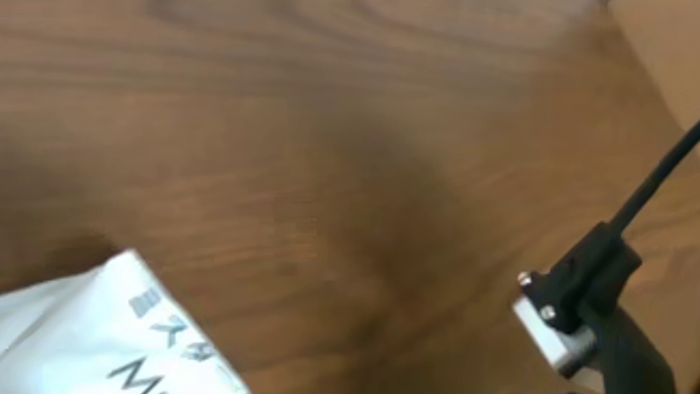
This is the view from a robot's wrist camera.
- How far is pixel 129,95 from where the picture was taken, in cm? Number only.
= 40.1
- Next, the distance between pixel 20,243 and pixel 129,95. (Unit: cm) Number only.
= 11.2
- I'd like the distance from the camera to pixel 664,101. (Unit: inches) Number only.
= 29.3
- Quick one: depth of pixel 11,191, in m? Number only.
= 0.336
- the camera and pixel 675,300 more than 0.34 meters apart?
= Yes
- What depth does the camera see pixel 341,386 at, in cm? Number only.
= 36.4
